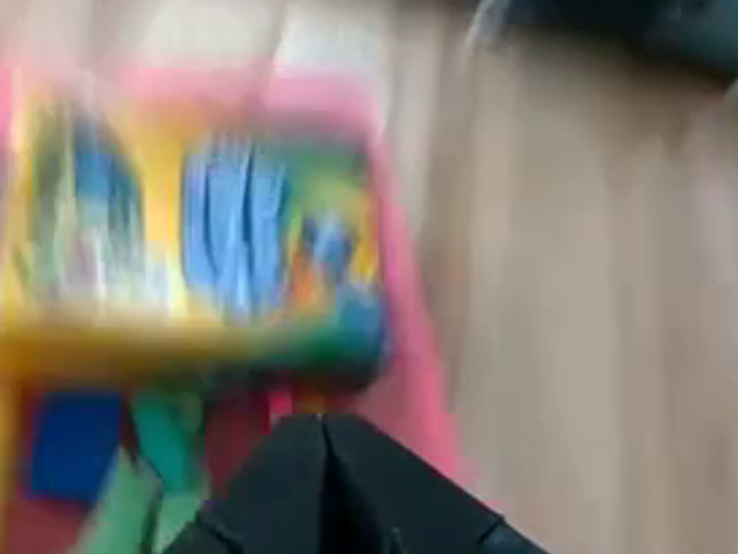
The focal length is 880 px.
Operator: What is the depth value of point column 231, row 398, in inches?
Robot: 8.4 inches
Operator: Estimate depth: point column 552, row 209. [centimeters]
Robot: 29.6 centimeters
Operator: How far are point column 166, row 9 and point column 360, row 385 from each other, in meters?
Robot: 0.162 meters
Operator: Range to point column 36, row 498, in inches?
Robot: 7.4 inches
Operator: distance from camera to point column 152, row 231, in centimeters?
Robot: 19.8 centimeters
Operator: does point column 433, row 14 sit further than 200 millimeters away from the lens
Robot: yes
